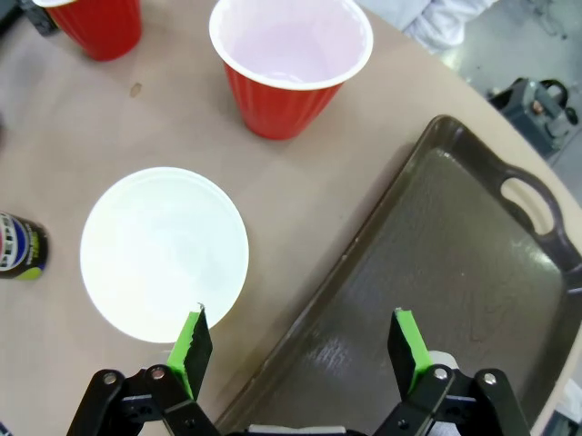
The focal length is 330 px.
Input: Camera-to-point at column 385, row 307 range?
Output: 25.0 cm
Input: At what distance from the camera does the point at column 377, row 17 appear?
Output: 30.5 cm
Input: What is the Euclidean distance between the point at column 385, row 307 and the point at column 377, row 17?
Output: 30.1 cm
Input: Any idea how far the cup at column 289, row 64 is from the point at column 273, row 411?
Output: 28.3 cm
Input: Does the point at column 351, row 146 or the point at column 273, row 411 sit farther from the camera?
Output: the point at column 351, row 146
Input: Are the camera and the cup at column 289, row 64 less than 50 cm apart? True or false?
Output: true
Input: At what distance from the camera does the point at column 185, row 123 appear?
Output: 25.8 cm
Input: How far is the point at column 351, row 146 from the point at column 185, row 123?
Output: 14.2 cm
